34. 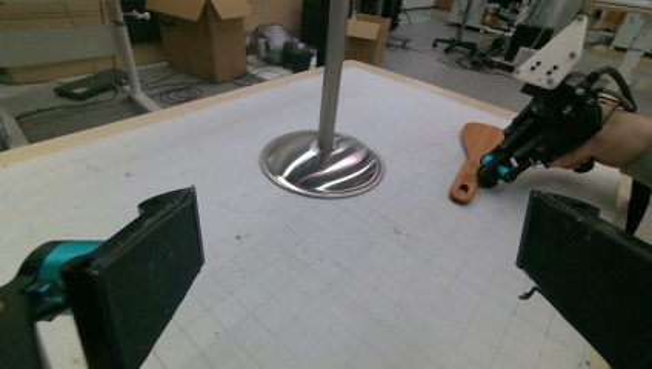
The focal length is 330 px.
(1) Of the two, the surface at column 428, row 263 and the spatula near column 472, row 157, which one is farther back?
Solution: the spatula near column 472, row 157
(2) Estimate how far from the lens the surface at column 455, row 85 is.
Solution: 2.72 m
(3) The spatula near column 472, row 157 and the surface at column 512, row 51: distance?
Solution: 3.34 m
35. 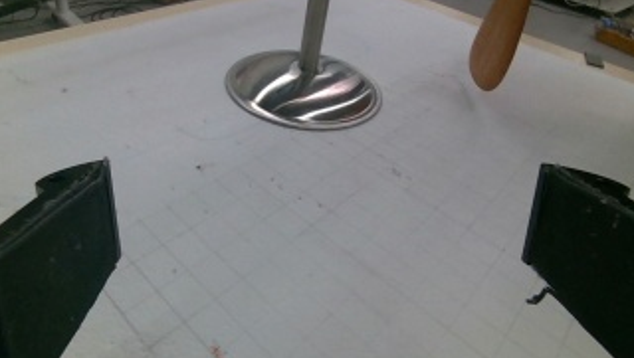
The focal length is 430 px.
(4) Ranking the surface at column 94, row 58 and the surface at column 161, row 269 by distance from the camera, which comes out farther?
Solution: the surface at column 94, row 58
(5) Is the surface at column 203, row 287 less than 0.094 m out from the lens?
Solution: no
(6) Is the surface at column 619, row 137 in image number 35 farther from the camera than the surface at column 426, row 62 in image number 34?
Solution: no
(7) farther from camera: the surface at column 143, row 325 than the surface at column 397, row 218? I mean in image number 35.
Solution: no
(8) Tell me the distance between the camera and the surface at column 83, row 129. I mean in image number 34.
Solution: 1.65 m
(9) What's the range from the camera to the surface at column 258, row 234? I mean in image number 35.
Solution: 0.27 m
